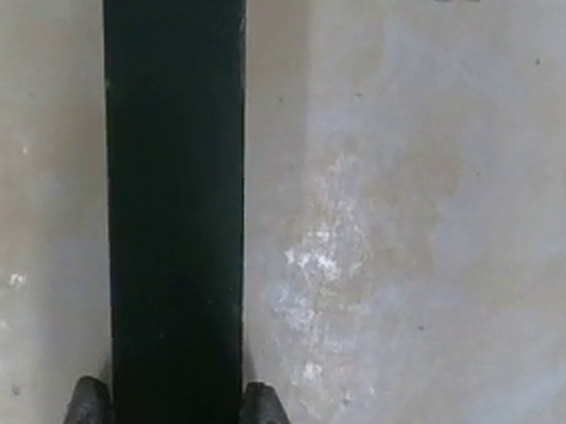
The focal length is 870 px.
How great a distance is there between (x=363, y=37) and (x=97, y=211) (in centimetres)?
5.3

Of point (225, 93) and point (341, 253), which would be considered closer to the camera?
point (225, 93)

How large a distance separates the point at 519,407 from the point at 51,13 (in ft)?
0.36

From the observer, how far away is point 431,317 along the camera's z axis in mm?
158

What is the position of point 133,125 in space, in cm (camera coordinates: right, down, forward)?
(-2.3, -1.3, 12.9)

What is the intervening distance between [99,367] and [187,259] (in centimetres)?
3.0

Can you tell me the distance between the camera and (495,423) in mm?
163

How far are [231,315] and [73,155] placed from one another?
0.122 ft

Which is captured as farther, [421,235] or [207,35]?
[421,235]

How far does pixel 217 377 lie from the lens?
0.14 m

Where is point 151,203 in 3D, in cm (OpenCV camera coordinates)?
(-2.0, -0.1, 13.1)

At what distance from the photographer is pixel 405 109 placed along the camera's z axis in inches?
5.92

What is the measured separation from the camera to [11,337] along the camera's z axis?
5.68 inches

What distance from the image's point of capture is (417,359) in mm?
158

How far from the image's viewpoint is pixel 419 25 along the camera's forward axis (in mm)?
148

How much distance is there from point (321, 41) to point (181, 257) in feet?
0.14

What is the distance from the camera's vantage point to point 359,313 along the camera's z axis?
155 millimetres

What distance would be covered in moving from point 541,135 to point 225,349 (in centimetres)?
6.7

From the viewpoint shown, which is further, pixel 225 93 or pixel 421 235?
pixel 421 235

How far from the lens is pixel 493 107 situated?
15.3 centimetres

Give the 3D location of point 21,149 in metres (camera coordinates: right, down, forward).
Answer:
(-0.043, -0.010, 0.140)
